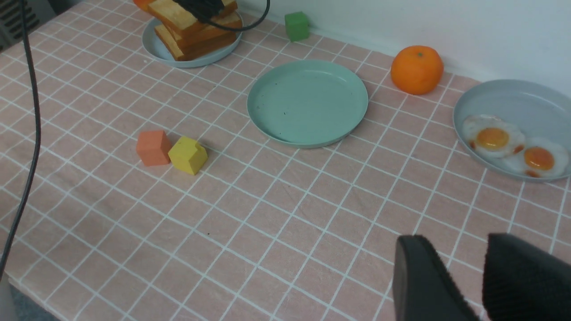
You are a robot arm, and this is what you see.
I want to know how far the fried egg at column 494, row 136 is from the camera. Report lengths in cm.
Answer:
55.5 centimeters
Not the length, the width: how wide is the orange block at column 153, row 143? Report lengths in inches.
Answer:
1.9 inches
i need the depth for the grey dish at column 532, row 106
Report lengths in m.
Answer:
0.598 meters
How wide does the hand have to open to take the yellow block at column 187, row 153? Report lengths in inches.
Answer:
1.9 inches
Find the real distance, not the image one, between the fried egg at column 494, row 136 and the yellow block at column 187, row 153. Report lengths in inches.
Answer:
16.5 inches
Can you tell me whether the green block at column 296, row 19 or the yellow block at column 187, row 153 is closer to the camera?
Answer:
The yellow block
